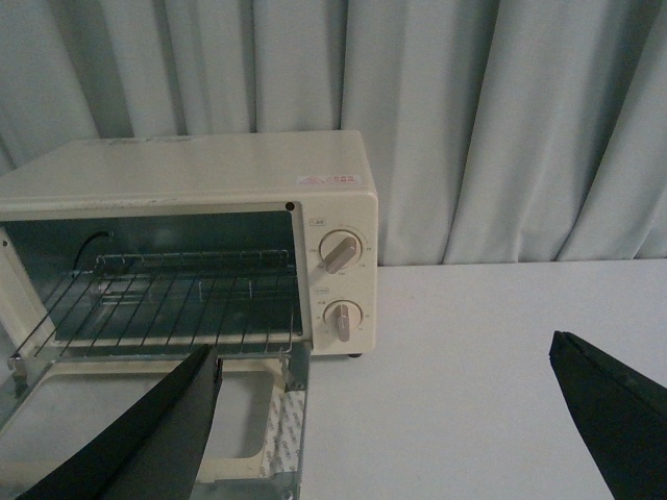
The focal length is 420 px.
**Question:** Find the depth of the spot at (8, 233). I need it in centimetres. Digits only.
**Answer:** 34.2

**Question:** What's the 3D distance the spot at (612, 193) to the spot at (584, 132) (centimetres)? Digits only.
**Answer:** 8.7

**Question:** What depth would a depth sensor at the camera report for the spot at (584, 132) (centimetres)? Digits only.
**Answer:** 49.0

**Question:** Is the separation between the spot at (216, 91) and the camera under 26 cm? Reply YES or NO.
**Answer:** NO

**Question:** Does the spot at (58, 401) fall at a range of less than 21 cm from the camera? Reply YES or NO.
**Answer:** NO

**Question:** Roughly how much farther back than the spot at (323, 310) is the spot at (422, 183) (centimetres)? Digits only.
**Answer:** 13.4

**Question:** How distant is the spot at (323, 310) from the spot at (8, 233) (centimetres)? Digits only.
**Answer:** 27.4

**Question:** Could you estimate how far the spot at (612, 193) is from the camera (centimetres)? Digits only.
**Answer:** 51.2

